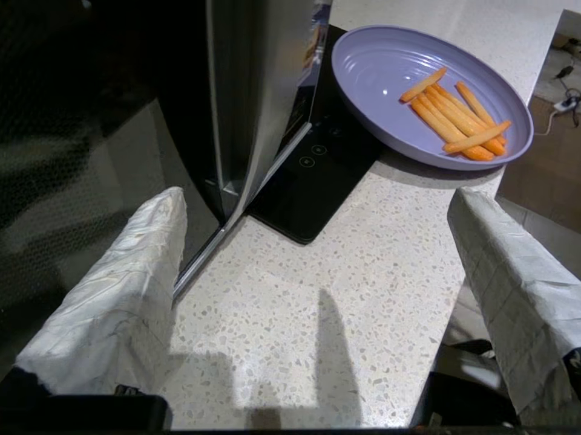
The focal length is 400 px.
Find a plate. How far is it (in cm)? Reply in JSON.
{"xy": [386, 56], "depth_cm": 40.5}
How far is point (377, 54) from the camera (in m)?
0.403
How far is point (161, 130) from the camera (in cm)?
16.6
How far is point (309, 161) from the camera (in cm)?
32.0
